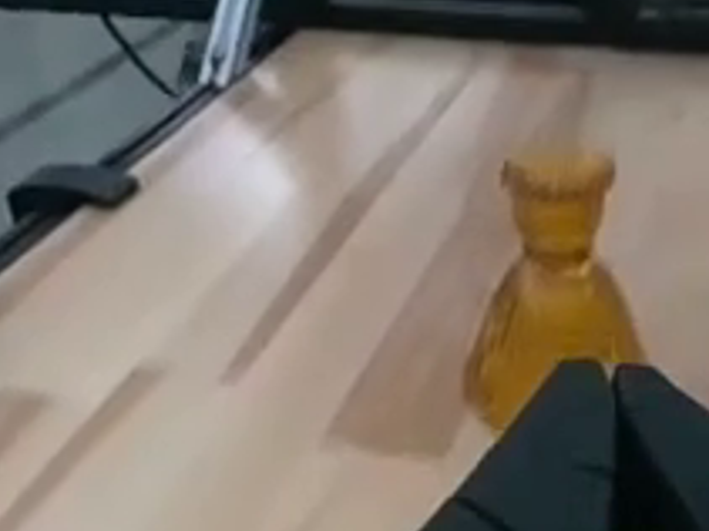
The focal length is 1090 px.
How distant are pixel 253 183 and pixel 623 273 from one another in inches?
7.91

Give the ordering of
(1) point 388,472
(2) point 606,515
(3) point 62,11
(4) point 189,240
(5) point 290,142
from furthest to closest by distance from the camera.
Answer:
(3) point 62,11, (5) point 290,142, (4) point 189,240, (1) point 388,472, (2) point 606,515

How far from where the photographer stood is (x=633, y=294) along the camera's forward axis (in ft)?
1.459

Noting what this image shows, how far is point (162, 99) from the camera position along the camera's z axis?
0.667 metres

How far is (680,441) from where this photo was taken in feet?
0.266

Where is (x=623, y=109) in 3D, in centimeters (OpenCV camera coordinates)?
(15.4, -8.9, 60.6)

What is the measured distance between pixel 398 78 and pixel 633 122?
15.3 cm

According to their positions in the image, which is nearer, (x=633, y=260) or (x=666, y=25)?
(x=633, y=260)

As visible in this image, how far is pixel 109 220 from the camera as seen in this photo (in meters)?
0.540

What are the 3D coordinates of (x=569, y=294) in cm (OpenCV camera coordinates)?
(7.4, 1.0, 36.9)

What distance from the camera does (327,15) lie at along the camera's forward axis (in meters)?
0.751

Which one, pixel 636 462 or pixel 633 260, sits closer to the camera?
pixel 636 462

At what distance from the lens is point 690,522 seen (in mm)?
69

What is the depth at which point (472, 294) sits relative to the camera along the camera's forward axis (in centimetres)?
45.7

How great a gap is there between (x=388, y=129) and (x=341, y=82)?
0.256ft

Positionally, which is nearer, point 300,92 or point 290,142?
point 290,142

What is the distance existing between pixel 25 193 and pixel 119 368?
0.162 metres

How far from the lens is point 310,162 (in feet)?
1.896

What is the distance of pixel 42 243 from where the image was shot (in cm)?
52.6

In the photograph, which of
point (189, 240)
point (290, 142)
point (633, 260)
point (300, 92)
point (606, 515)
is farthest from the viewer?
point (300, 92)

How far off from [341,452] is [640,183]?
23.3cm

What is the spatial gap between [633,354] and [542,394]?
0.990 feet

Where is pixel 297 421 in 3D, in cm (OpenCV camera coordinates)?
(-1.9, 5.5, 39.7)
